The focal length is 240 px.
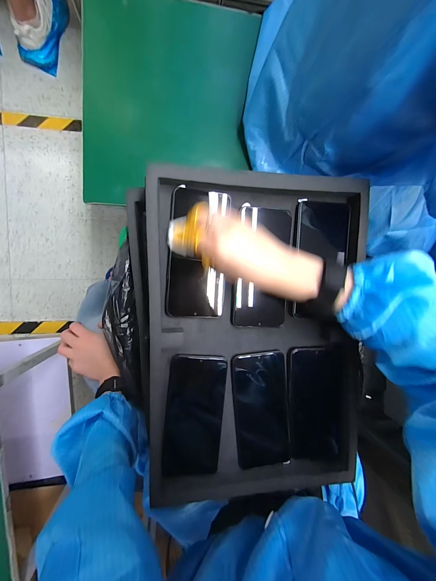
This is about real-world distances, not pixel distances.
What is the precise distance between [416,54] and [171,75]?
436 mm

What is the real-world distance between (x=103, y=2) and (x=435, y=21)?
54.2cm

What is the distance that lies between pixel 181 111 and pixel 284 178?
0.316 meters

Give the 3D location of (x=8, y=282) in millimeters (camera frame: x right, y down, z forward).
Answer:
(-775, -30, 872)

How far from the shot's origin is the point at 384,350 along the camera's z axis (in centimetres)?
24.2

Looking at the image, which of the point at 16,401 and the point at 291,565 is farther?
the point at 16,401

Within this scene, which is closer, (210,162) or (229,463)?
(229,463)

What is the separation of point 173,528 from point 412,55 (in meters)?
0.667

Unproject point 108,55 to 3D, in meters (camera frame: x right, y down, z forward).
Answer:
(-0.202, -0.435, 0.437)

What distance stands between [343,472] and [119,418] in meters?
0.326

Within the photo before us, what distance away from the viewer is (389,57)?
228 mm

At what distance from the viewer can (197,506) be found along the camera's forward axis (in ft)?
1.265

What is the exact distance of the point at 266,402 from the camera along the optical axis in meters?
0.473

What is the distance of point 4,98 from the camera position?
841 mm

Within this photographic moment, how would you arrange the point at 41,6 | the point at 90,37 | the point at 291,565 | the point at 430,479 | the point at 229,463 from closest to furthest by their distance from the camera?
the point at 430,479, the point at 291,565, the point at 229,463, the point at 90,37, the point at 41,6

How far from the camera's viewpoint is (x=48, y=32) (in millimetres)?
820

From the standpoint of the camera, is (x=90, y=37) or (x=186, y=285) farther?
(x=90, y=37)

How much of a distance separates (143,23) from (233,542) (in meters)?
0.848

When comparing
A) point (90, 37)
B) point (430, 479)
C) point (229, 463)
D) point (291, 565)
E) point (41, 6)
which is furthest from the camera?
point (41, 6)

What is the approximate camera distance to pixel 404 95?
10.42 inches

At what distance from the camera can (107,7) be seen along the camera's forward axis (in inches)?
16.97

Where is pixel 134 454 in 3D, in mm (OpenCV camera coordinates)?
(-119, 234, 337)

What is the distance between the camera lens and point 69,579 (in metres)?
0.199
